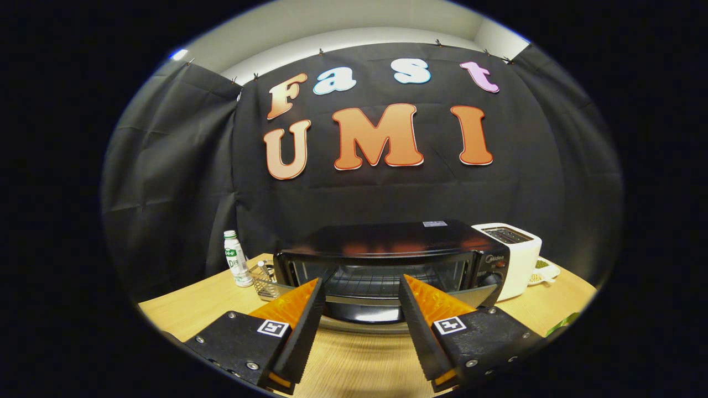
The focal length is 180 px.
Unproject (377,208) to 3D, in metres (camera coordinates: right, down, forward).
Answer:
(0.064, 0.007, 0.663)

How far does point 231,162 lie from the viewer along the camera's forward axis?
796mm

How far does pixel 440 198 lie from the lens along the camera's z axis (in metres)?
0.61

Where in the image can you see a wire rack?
(381, 282)

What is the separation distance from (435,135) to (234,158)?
1005mm

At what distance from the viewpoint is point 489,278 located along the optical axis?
157 millimetres

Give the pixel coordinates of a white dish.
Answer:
[548, 270]

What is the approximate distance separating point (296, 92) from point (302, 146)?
1.258 ft

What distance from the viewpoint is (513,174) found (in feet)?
1.71

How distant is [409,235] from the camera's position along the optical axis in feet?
0.88

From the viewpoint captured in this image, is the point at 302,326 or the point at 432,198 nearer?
the point at 302,326

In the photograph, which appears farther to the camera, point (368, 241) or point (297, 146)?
point (297, 146)

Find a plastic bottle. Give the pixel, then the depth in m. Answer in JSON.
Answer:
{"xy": [235, 259], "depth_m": 0.378}

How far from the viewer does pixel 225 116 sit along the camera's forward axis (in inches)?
29.16

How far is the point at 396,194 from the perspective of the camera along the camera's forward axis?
642 mm

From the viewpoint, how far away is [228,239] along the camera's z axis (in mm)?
374

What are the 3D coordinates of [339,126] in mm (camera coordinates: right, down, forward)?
(-84, -371, 670)

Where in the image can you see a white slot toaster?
(516, 257)

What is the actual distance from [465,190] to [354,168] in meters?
0.43

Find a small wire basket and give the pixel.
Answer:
(265, 278)

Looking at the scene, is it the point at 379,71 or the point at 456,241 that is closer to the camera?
the point at 456,241

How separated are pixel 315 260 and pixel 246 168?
85.6cm

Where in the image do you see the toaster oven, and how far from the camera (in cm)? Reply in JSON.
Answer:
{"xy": [393, 259], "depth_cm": 18.6}
